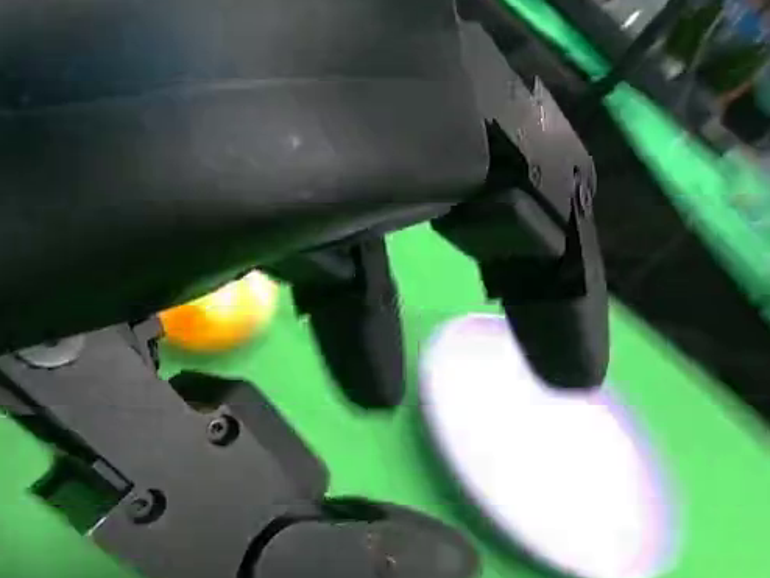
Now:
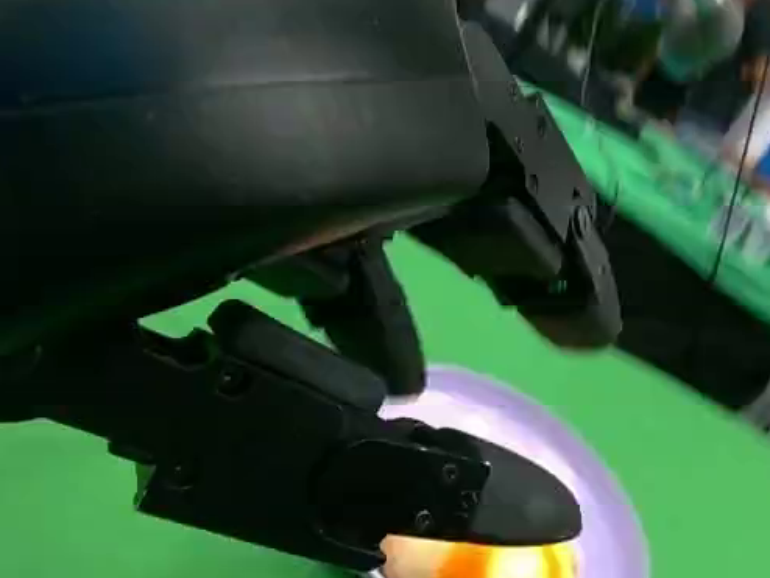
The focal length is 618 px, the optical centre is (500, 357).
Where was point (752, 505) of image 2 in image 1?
[767, 513]
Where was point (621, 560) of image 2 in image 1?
[650, 524]
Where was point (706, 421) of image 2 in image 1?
[739, 432]
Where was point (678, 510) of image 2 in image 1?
[703, 500]
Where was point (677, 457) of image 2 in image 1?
[708, 456]
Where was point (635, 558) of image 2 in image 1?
[663, 525]
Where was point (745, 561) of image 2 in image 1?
[754, 557]
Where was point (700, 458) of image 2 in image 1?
[728, 462]
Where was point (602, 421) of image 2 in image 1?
[648, 409]
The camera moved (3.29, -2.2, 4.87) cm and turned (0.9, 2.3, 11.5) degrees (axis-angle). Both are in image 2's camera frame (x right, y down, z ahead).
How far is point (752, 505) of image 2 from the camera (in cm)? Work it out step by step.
In image 1: (767, 513)
Lens distortion: small
With the camera's turn undone = (767, 513) rotated by (-0.9, -2.3, -11.5) degrees = (765, 467)
Disparity in y = 467 - 505 = -38 px
Pixels from centre = 467 - 357 = 110 px
Depth = (focal length * move down - pixels from centre * move ahead) / disparity = (618 * (-2.2) - 110 * 4.87) / (-38) = (-1359.6 - 535.7) / (-38) = -1895.3 / (-38) = 49.9 cm
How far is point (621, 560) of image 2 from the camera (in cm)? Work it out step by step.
In image 1: (650, 524)
Lens distortion: small
With the camera's turn undone = (650, 524) rotated by (-0.9, -2.3, -11.5) degrees = (656, 502)
Disparity in y = 502 - 560 = -58 px
Pixels from centre = 502 - 357 = 145 px
Depth = (focal length * move down - pixels from centre * move ahead) / disparity = (618 * (-2.2) - 145 * 4.87) / (-58) = (-1359.6 - 706.15) / (-58) = -2065.75 / (-58) = 35.6 cm
